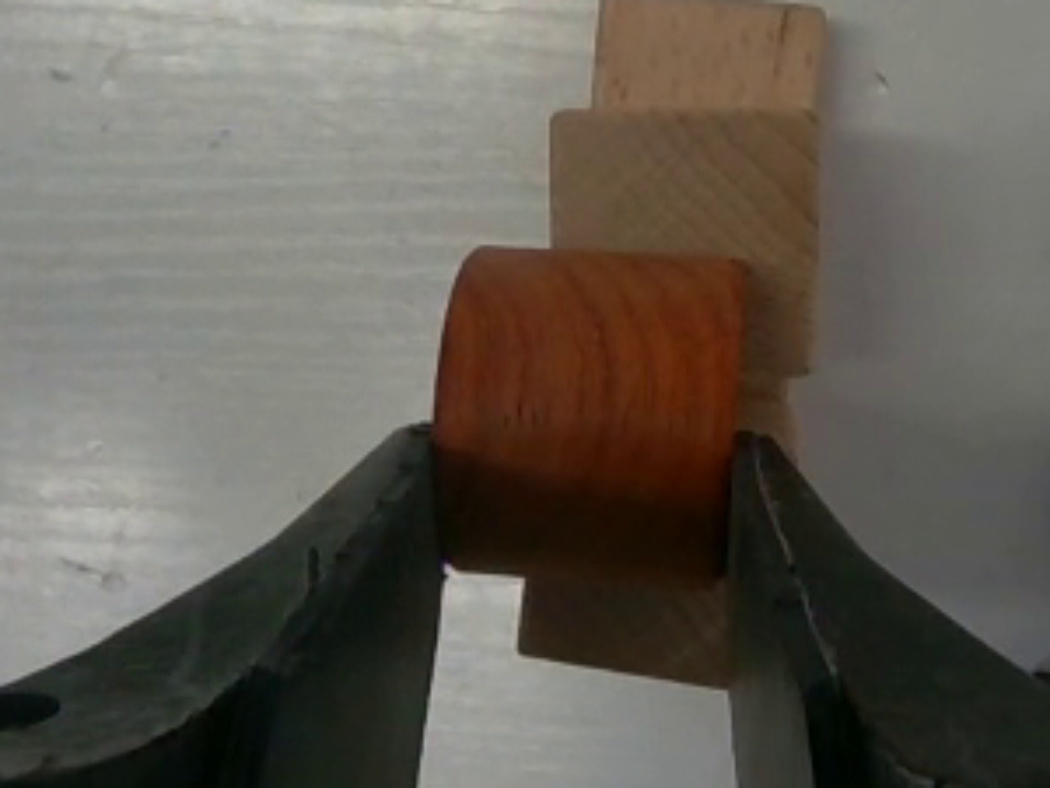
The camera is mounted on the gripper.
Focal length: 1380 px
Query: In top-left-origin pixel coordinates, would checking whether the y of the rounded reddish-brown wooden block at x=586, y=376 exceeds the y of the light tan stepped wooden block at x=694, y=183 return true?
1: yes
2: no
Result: 1
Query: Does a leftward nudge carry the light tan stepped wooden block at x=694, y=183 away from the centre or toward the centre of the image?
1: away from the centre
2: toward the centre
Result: 2
